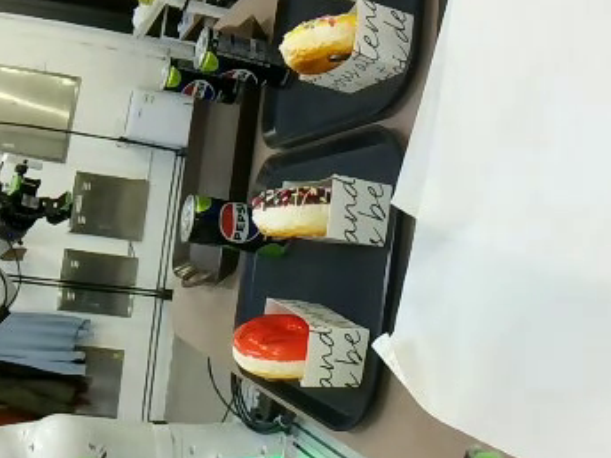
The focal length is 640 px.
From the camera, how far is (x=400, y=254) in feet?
1.69

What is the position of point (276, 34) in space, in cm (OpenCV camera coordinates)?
(-3.7, -26.3, 84.3)

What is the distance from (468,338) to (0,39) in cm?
377.4

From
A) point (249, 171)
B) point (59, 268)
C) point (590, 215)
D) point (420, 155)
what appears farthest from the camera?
point (59, 268)

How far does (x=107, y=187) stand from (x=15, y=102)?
2.504 ft

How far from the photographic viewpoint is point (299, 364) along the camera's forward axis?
1.699 ft

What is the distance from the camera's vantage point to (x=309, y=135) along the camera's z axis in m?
0.70

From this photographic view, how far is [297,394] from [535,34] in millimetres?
418

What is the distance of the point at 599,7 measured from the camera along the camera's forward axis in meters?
0.34

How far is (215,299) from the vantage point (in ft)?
3.02

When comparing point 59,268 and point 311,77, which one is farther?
point 59,268

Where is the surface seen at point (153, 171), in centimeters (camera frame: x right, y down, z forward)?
(-89.0, -34.9, 371.4)

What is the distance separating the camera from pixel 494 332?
370 mm

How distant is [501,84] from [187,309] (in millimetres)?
753

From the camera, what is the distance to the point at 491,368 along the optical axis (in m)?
0.37

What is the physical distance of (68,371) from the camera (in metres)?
3.47

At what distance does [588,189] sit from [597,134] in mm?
31

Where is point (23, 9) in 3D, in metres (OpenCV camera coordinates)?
(-1.760, -1.431, 3.667)

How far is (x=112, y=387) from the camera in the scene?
3.58 metres

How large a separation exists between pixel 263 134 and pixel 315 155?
0.16m

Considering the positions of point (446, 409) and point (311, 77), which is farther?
point (311, 77)

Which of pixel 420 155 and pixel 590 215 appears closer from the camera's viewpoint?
pixel 590 215

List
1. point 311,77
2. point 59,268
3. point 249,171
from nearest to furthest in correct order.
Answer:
point 311,77
point 249,171
point 59,268
